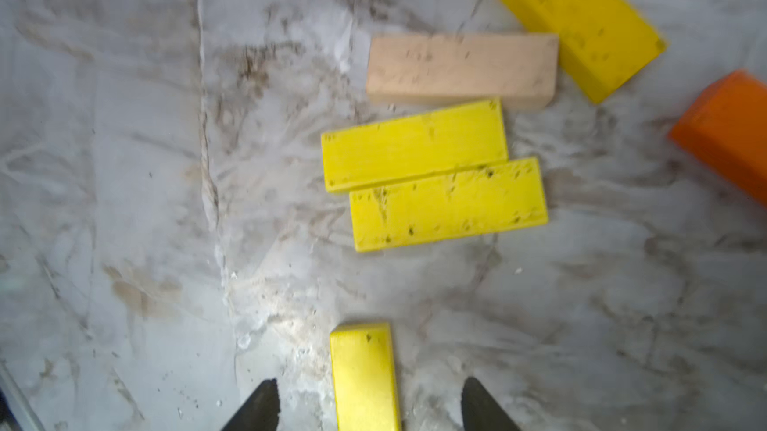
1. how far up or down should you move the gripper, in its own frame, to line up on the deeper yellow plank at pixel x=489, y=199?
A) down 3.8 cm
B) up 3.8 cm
B) up 3.8 cm
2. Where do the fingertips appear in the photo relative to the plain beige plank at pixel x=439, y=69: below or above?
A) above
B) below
B) below
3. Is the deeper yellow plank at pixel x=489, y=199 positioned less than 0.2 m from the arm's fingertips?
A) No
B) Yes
B) Yes
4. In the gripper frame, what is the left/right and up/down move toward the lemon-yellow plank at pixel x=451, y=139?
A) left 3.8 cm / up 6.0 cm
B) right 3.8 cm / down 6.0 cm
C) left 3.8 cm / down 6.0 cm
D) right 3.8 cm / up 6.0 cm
D) right 3.8 cm / up 6.0 cm
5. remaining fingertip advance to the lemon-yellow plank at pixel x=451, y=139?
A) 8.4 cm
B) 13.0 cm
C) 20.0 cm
A) 8.4 cm
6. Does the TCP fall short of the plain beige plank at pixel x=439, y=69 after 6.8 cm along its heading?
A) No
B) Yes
B) Yes
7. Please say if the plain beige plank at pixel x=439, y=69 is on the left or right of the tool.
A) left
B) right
B) right
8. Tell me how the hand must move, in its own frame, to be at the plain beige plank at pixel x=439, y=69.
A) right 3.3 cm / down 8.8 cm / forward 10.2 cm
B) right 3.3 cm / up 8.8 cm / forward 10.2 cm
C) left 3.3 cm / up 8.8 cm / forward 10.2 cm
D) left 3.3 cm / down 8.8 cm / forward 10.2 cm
B) right 3.3 cm / up 8.8 cm / forward 10.2 cm
